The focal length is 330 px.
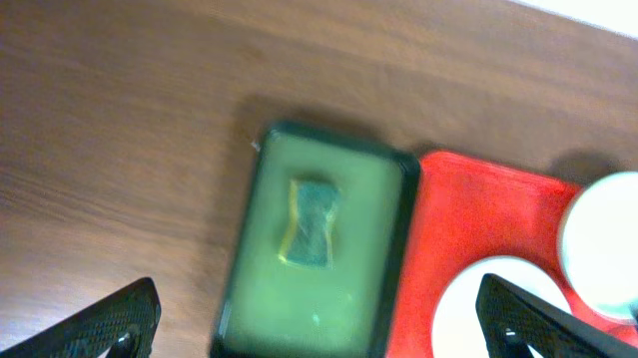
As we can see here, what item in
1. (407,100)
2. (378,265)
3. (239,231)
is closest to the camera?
(239,231)

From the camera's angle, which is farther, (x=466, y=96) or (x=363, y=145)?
(x=466, y=96)

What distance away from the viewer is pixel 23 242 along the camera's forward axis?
0.339 m

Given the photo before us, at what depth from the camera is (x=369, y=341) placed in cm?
38.1

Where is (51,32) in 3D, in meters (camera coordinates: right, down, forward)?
(-0.302, -0.166, 0.364)

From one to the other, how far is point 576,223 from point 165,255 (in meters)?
0.520

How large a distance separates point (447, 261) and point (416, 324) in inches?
3.39

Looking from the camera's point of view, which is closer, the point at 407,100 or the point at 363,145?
the point at 363,145

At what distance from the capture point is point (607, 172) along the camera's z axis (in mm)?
460

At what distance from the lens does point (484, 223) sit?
1.378ft

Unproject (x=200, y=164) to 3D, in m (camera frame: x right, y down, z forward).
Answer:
(-0.137, -0.017, 0.375)

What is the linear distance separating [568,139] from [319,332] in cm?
43.3

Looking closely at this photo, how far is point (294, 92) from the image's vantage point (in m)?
0.400

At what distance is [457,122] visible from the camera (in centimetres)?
43.1

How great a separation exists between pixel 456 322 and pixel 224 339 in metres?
0.278

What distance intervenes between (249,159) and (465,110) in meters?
0.293

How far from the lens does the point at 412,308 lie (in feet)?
1.293

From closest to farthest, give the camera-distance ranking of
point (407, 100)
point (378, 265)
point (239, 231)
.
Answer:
point (239, 231), point (378, 265), point (407, 100)

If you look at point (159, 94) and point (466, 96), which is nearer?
point (159, 94)

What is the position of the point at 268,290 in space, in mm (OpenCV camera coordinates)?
(-58, 128, 370)

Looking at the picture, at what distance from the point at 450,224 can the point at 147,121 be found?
1.274 feet

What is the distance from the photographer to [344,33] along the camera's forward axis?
0.419 metres

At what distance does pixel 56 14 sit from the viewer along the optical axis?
36.7 centimetres
